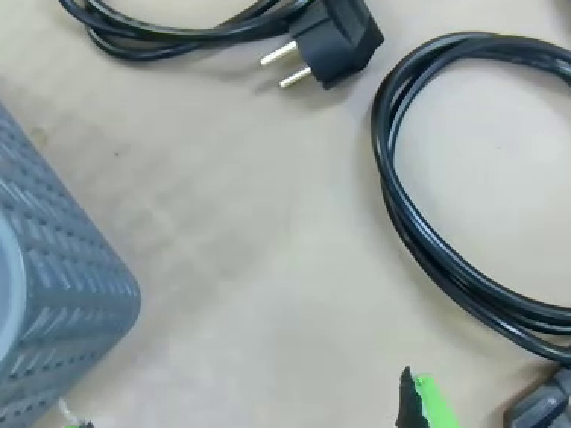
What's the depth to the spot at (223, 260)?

The depth is 0.245 m.

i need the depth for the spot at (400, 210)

0.230 m.

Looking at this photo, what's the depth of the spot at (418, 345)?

0.235 m.

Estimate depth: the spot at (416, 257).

Looks like 0.230 m.

